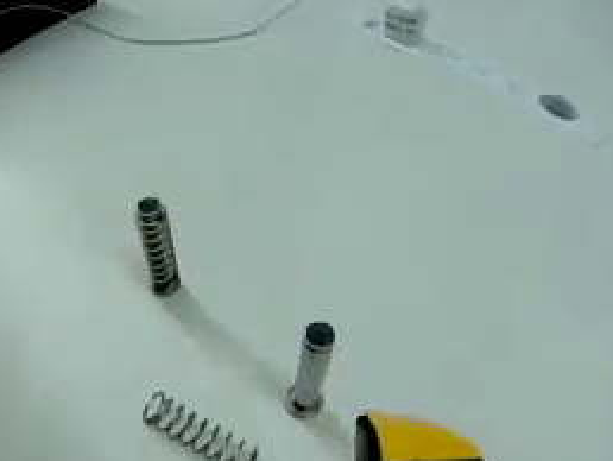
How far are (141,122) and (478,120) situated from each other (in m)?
0.267

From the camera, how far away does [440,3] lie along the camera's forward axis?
55.6cm

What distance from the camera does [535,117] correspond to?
0.390 m

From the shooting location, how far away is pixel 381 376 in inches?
8.97

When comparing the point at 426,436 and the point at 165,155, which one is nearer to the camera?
the point at 426,436

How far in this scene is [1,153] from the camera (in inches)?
12.73

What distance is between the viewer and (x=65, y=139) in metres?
0.337

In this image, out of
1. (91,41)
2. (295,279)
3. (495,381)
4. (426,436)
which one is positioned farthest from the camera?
(91,41)

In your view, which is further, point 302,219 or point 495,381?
point 302,219

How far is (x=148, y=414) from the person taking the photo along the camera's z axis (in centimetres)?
20.3

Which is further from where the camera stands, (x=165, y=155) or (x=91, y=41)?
(x=91, y=41)

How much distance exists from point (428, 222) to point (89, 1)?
1.615ft

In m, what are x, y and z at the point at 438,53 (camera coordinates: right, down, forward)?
(0.136, -0.164, 0.455)

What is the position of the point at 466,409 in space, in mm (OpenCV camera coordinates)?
(80, 82, 217)

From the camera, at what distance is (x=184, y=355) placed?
0.226m

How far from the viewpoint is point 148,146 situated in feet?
1.096

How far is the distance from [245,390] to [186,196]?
0.136 meters

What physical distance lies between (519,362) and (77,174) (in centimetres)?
29.5

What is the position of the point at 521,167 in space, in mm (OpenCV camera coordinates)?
(161, -41, 343)

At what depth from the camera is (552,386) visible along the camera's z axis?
0.226 m

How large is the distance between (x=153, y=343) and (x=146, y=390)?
0.085ft

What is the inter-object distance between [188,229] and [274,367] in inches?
3.96

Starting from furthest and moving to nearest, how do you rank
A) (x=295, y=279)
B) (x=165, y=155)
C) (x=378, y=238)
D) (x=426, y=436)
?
(x=165, y=155) → (x=378, y=238) → (x=295, y=279) → (x=426, y=436)
